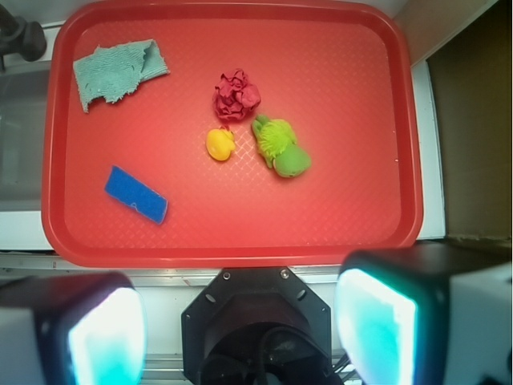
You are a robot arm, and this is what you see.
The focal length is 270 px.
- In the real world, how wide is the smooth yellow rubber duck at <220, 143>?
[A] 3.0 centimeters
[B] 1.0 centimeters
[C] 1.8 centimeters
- [A]
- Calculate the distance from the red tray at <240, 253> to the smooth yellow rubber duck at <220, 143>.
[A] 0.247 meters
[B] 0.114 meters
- [B]
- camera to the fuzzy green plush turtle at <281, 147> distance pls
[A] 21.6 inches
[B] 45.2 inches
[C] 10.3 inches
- [C]
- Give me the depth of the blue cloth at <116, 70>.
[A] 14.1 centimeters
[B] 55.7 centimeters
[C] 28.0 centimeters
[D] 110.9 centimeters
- [C]
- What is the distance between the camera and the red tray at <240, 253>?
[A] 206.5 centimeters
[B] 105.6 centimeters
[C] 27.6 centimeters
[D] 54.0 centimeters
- [C]
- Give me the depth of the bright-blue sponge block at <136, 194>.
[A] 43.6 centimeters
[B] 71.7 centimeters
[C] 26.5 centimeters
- [C]
